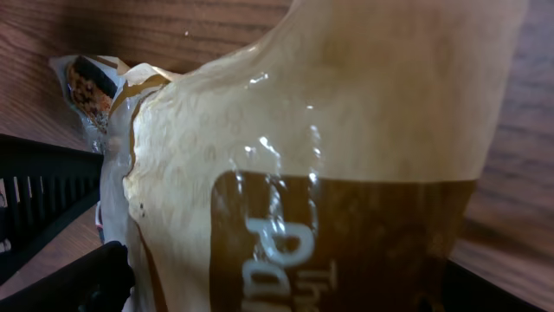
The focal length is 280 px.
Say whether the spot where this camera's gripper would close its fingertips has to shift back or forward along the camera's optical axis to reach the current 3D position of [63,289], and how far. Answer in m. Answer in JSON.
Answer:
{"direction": "back", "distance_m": 0.029}

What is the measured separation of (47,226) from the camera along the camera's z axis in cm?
13.1

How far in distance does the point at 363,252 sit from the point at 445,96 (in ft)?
0.186

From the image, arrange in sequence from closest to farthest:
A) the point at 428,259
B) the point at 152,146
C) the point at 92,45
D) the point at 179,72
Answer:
the point at 428,259, the point at 152,146, the point at 179,72, the point at 92,45

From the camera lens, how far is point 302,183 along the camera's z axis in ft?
0.282

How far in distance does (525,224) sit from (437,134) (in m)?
0.043

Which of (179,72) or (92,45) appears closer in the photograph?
(179,72)

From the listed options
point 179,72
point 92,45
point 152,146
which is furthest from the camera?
point 92,45

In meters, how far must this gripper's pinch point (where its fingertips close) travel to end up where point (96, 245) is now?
0.174

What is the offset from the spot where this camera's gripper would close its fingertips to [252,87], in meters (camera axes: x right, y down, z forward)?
(-0.007, -0.058, 0.003)

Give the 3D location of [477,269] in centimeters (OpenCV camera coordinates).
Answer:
(7.5, 4.2, 10.2)

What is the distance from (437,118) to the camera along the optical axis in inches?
3.61

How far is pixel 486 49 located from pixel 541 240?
65 millimetres

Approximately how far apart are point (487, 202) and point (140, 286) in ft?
0.402

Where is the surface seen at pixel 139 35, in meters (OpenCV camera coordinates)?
(-0.070, -0.062, 0.146)

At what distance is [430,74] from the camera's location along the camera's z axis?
91mm

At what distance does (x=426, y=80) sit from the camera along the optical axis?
91 mm

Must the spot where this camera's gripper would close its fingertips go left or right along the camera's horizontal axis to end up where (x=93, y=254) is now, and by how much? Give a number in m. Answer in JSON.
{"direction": "left", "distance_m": 0.052}

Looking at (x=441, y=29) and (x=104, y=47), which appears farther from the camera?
(x=104, y=47)

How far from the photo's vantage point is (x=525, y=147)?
3.50 inches

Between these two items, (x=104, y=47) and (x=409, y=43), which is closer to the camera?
(x=409, y=43)

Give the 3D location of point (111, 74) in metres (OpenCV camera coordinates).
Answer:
(-0.084, -0.042, 0.144)

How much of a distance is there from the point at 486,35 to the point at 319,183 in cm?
6.9

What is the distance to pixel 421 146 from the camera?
0.092 meters

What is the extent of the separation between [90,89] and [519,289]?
21.3cm

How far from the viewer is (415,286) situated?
8.2 cm

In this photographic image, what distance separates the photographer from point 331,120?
0.090 m
